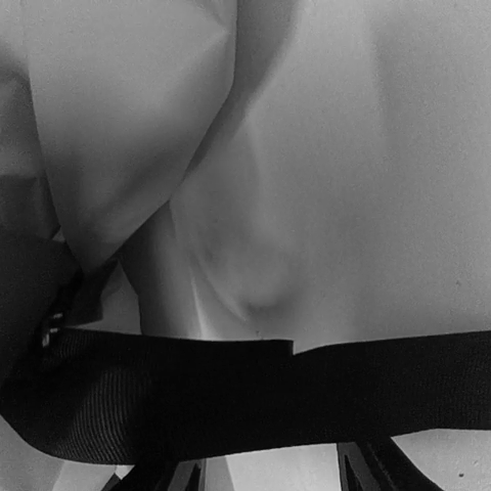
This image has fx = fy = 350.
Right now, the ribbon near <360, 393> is 0.028 meters from the gripper tips.
